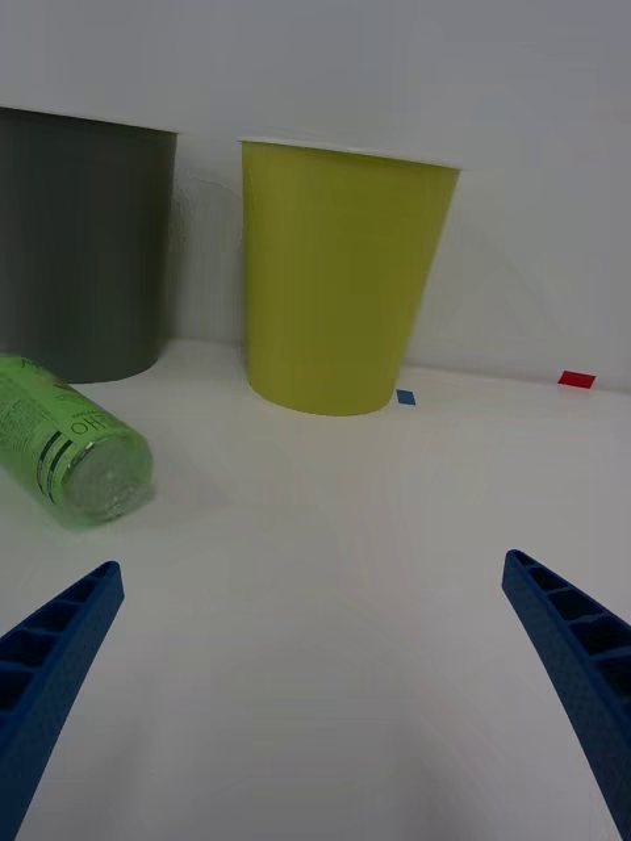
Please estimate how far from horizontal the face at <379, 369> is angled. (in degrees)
83
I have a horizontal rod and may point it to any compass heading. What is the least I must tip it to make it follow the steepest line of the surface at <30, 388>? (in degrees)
12
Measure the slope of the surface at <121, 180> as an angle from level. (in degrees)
78
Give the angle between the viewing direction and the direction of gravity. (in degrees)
64
